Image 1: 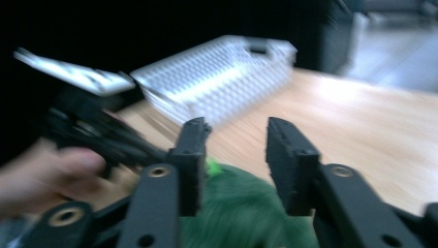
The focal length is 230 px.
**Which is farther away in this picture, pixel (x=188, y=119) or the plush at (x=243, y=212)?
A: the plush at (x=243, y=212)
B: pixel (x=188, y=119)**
B

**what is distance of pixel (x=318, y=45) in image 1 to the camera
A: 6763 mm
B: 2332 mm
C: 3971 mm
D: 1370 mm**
D

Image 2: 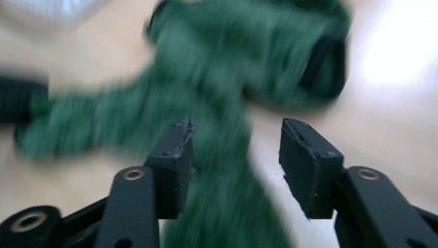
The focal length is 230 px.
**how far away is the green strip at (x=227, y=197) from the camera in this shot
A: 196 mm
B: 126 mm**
B

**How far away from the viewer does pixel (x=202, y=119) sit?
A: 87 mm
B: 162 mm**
B

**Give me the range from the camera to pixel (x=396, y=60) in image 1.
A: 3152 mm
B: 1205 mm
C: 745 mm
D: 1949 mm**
D

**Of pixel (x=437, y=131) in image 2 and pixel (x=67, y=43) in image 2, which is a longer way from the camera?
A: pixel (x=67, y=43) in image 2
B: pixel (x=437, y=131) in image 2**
A

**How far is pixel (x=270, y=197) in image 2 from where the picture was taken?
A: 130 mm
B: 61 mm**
A

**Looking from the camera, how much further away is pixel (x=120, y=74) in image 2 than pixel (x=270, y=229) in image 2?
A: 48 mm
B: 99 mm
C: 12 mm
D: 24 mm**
B

